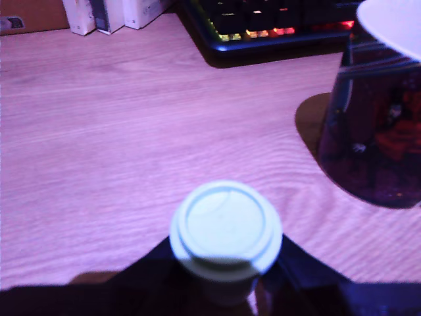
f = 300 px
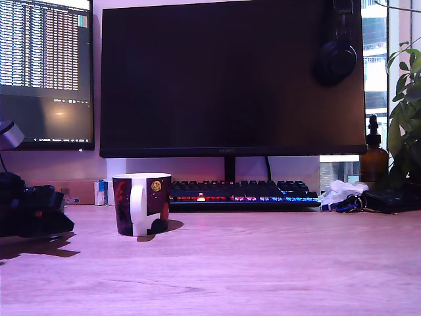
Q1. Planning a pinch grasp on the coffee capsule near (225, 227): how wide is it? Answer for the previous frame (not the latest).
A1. 0.033 m

